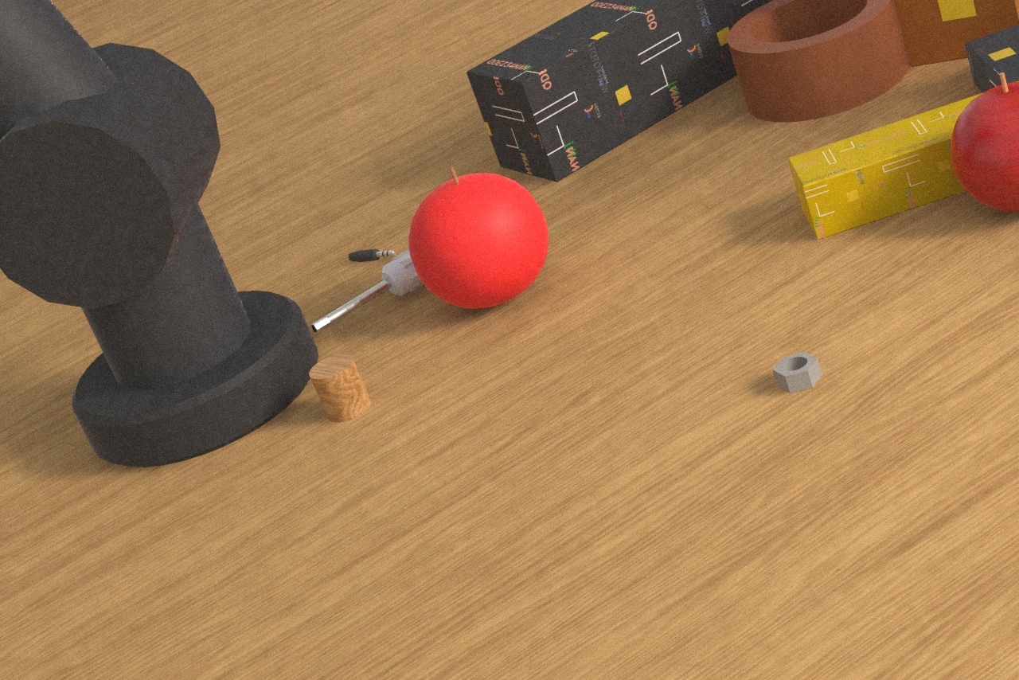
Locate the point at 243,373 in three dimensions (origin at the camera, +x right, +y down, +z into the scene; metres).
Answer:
(-0.148, 0.019, 1.088)

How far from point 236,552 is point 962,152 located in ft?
1.393

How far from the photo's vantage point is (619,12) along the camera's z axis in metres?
1.299

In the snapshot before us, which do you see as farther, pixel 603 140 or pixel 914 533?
pixel 603 140

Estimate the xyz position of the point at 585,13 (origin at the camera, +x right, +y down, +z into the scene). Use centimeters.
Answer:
(5.1, -22.0, 132.0)

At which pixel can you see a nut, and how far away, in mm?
[797, 372], 939 mm

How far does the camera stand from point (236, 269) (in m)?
1.325

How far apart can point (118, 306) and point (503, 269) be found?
0.215 meters

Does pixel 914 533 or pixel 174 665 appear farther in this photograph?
pixel 174 665

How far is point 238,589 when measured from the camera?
3.129 ft

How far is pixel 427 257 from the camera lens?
110.7 cm

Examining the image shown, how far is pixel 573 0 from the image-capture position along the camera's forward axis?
5.252 feet

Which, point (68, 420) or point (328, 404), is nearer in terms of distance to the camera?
point (328, 404)

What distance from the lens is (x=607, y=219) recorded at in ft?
3.921

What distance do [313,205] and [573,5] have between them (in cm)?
33.1

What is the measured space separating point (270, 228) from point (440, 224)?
300 millimetres

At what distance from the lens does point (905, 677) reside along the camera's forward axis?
2.415 feet

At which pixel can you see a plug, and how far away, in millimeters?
(369, 255), 1255 millimeters

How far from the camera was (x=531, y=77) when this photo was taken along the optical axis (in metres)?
1.244
